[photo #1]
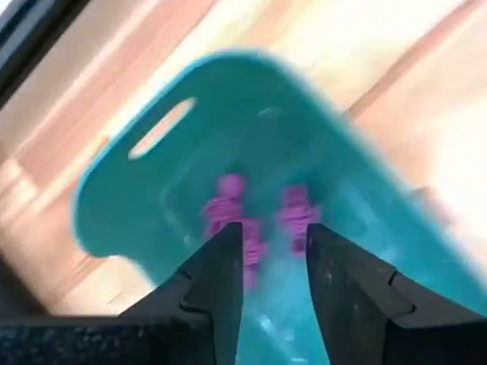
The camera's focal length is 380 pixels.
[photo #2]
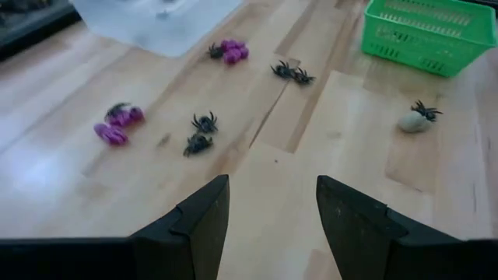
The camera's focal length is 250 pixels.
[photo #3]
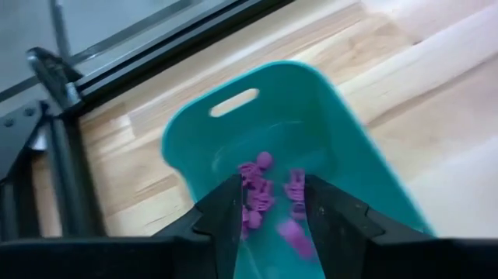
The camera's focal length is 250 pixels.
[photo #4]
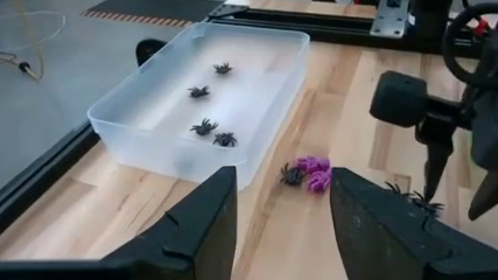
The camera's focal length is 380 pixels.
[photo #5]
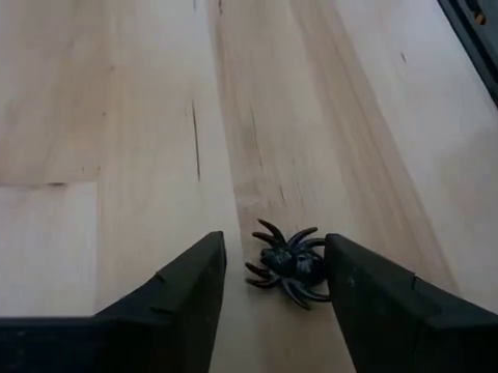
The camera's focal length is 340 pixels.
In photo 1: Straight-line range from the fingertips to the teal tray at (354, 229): 3.1 inches.
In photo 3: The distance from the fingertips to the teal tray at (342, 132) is 2.5 inches.
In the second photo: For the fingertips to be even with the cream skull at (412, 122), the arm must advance 6.3 inches.
